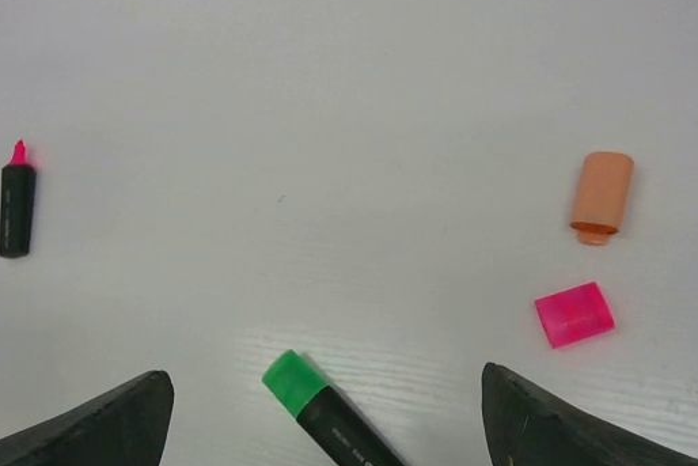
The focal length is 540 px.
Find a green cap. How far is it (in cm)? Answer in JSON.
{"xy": [296, 381], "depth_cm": 29.8}
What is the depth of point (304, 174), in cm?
34.3
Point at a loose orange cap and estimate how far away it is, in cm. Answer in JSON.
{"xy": [603, 193], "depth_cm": 25.9}
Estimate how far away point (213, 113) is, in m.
0.381
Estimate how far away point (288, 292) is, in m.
0.329
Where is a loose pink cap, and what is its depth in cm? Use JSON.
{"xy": [572, 314], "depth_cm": 25.7}
